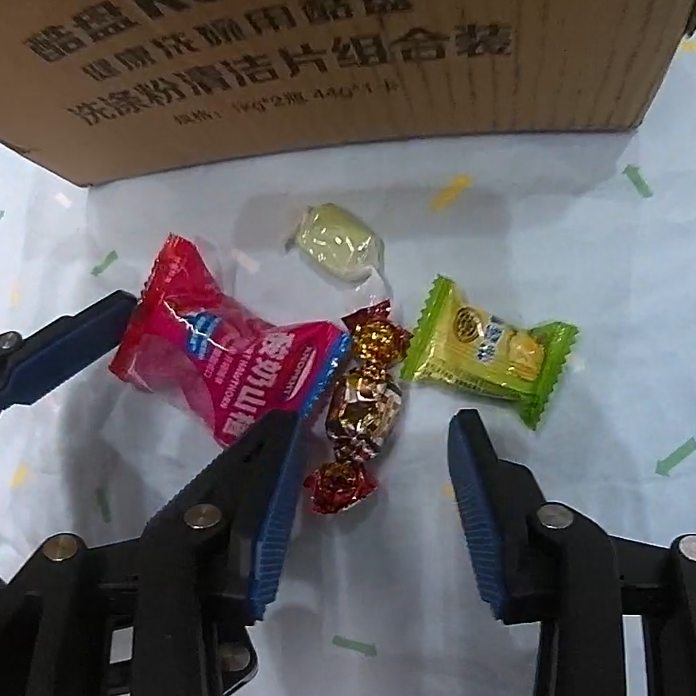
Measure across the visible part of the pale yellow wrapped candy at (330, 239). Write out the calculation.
Physical size ≈ 3.2 cm
Opposite edges: (300, 219), (384, 275)
Size in pixels = √((384 − 300)² + (275 − 219)²) = 101 px
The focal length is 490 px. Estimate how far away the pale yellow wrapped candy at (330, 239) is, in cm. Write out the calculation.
Distance from the camera = focal length × physical size / size in pixels = 490 × 3.2 / 101 = 15.5 cm
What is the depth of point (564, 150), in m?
0.15
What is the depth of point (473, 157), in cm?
15.5
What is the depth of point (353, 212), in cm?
16.1
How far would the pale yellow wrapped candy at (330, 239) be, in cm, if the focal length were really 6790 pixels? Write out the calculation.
Distance from the camera = focal length × physical size / size in pixels = 6790 × 3.2 / 101 = 215.1 cm
